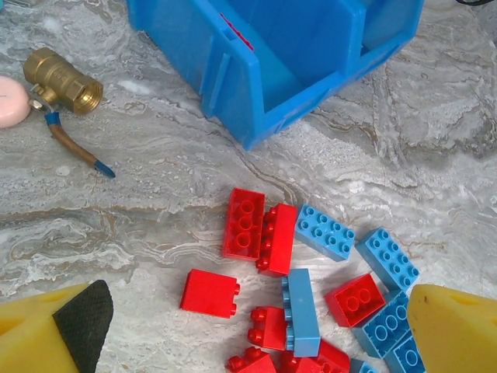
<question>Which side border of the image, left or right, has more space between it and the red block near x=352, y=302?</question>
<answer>left</answer>
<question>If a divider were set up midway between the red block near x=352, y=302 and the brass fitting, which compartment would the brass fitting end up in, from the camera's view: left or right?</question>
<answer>left</answer>
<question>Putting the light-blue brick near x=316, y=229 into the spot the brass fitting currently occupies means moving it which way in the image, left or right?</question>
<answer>left</answer>
